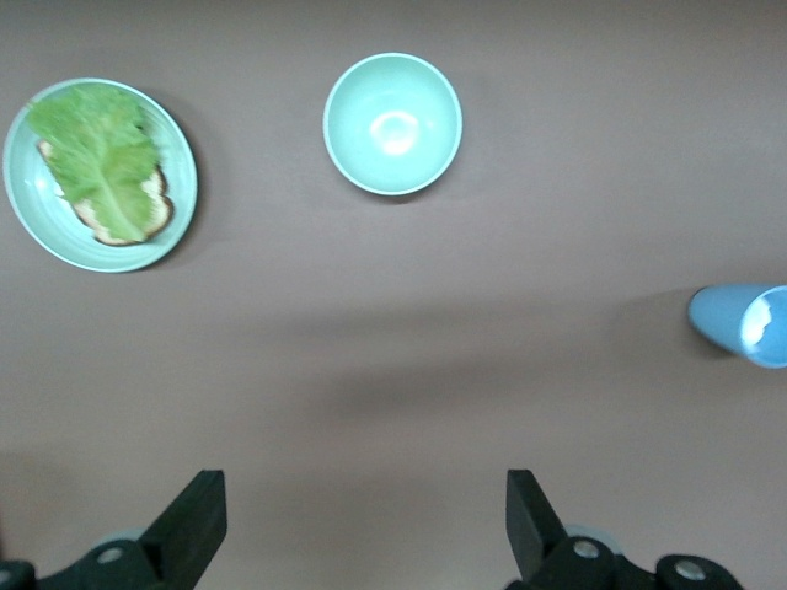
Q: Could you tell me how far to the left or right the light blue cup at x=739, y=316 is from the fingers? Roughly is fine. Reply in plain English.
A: 0.34 m to the right.
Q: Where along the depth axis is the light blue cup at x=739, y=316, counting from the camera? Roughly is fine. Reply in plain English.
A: 0.45 m from the camera.
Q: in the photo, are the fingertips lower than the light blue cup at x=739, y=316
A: Yes.
